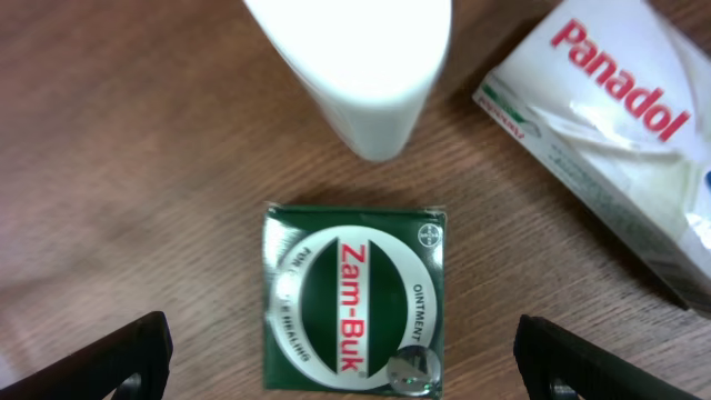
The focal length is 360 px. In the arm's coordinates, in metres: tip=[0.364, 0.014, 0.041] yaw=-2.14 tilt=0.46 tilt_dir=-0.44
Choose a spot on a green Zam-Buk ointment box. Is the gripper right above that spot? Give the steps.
Green Zam-Buk ointment box: at (353, 272)
Spot straight below the gripper: (356, 307)
Error right in the image ≈ 0.000 m
Error up in the image ≈ 0.012 m
Image right, in the arm's axes = (cos(yaw), sin(yaw)) = (cos(-2.14), sin(-2.14)) = (-0.539, -0.842)
Image up, in the arm's axes = (-sin(yaw), cos(yaw)) = (0.842, -0.539)
Move = error right · image right + error up · image up = 0.000 · (-0.539, -0.842) + 0.012 · (0.842, -0.539) = (0.010, -0.006) m
Goal = tip + move = (0.364, 0.014) + (0.010, -0.006) = (0.374, 0.008) m
Distance to move = √(0.010² + (-0.006)²) = 0.012 m
Lined up (within 0.02 m)? 0.012 < 0.02, so yes
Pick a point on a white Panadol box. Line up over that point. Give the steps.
White Panadol box: at (596, 93)
Spot straight below the gripper: (356, 307)
Error right in the image ≈ 0.076 m
Error up in the image ≈ 0.069 m
Image right, in the arm's axes = (cos(yaw), sin(yaw)) = (cos(-2.14), sin(-2.14)) = (-0.539, -0.842)
Image up, in the arm's axes = (-sin(yaw), cos(yaw)) = (0.842, -0.539)
Move = error right · image right + error up · image up = 0.076 · (-0.539, -0.842) + 0.069 · (0.842, -0.539) = (0.017, -0.101) m
Goal = tip + move = (0.364, 0.014) + (0.017, -0.101) = (0.381, -0.087) m
Distance to move = √(0.017² + (-0.101)²) = 0.102 m
Lined up before the move (within 0.02 m)? 0.102 ≥ 0.02, so no
